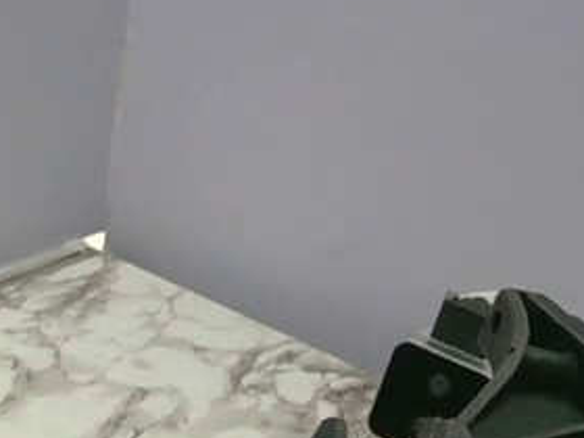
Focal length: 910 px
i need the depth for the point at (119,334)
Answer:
approximately 31.9 inches
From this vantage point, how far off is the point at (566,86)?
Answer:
approximately 28.8 inches
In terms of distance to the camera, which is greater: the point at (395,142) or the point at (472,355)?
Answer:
the point at (395,142)
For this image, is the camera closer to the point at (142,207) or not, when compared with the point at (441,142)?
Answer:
no
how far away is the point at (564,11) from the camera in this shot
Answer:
approximately 28.4 inches
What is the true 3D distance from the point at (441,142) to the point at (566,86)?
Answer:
approximately 4.8 inches
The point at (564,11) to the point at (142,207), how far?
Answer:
approximately 18.9 inches
